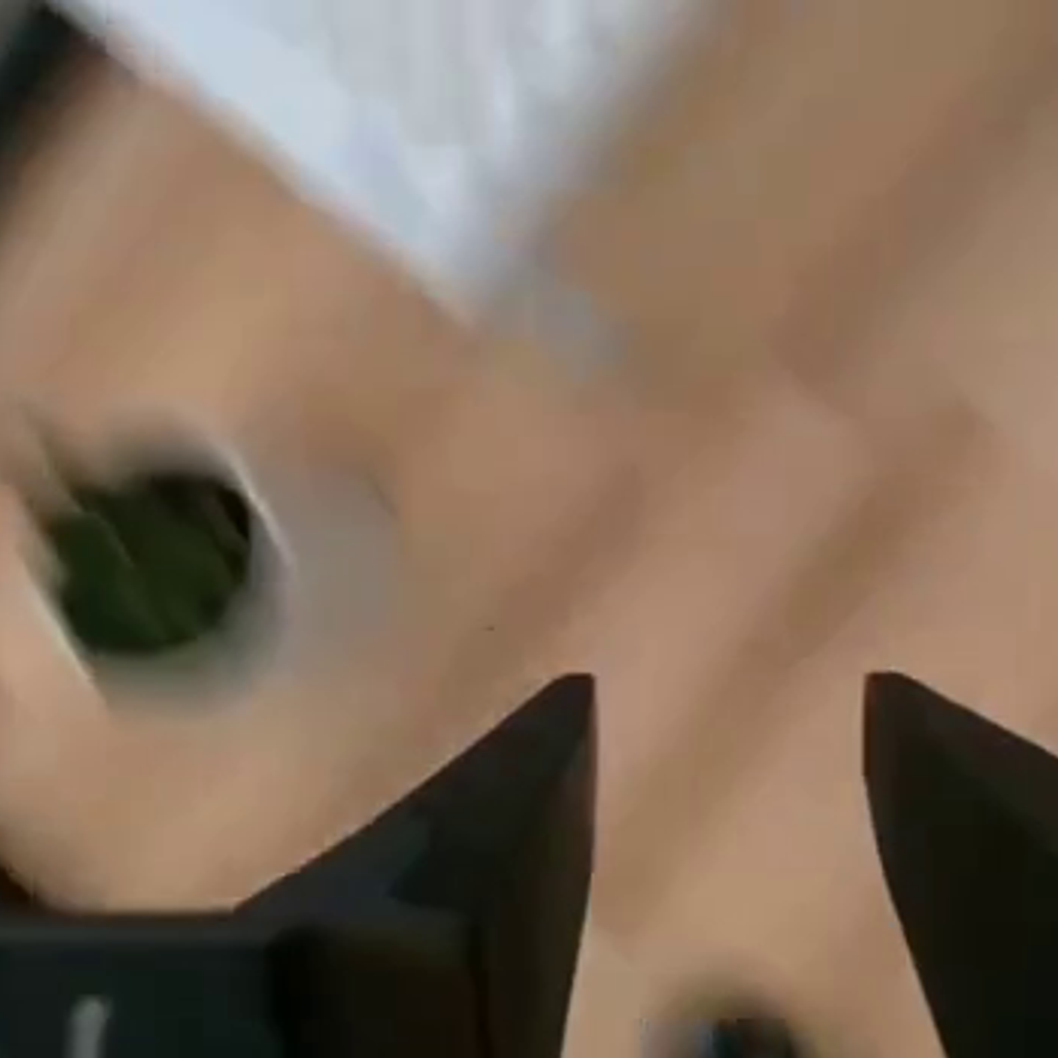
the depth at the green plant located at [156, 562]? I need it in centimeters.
26.4
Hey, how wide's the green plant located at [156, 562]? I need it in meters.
0.055
